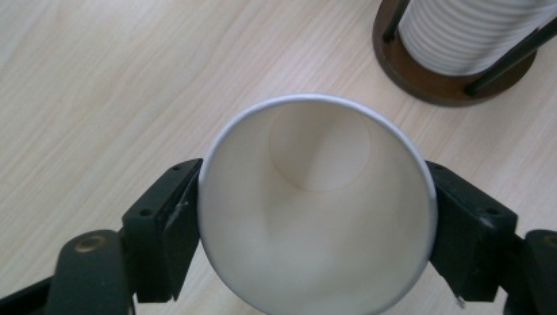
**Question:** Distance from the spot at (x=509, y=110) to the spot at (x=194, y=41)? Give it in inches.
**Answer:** ~9.1 in

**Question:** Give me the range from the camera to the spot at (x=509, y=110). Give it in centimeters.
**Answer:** ~20.2 cm

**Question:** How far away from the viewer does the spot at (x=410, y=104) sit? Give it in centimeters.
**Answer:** ~20.5 cm

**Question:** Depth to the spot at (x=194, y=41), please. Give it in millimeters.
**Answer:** ~223 mm

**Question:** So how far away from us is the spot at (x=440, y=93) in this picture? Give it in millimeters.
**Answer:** ~195 mm

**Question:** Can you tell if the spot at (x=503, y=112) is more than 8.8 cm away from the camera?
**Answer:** yep

